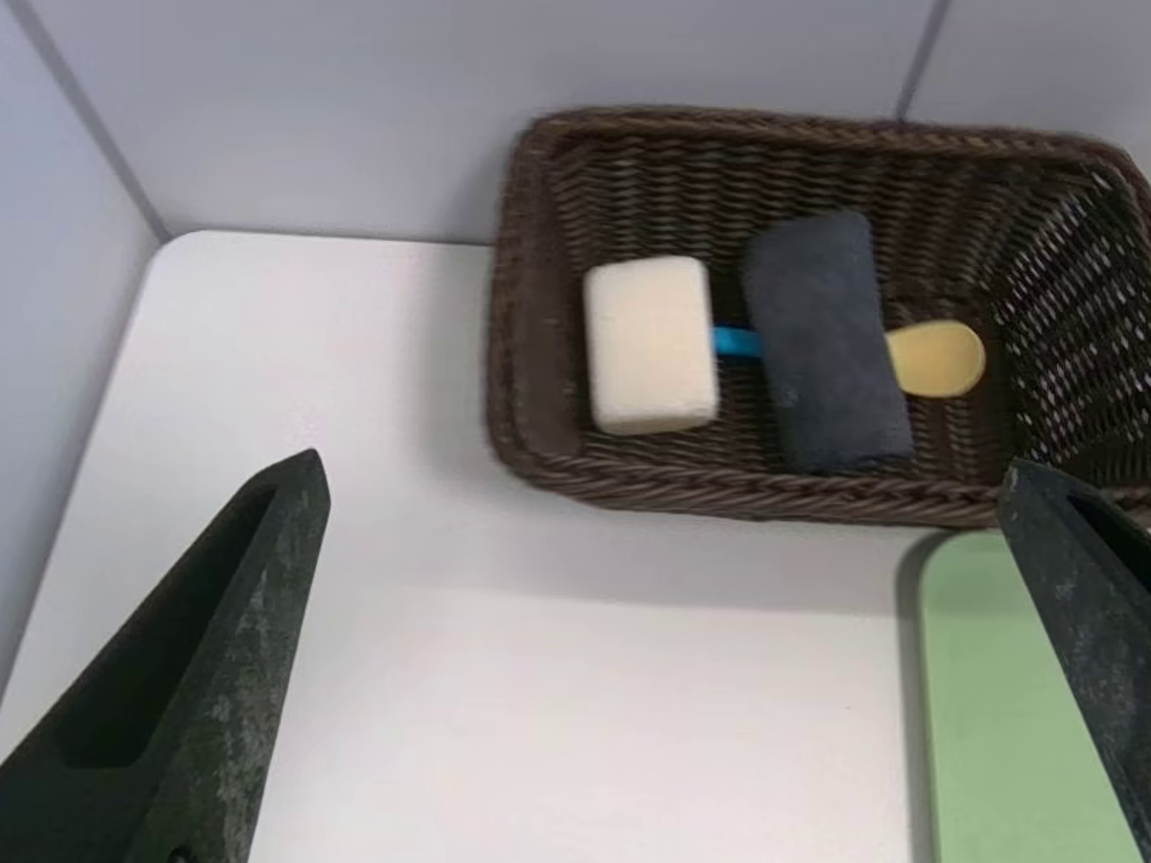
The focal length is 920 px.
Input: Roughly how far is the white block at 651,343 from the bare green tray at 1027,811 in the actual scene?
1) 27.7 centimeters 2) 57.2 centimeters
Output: 1) 27.7 centimeters
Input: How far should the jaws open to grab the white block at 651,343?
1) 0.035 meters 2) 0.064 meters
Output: 2) 0.064 meters
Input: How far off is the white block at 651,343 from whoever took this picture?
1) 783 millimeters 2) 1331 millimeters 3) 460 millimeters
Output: 3) 460 millimeters
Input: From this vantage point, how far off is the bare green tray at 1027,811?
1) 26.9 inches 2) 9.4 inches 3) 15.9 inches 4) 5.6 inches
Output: 3) 15.9 inches
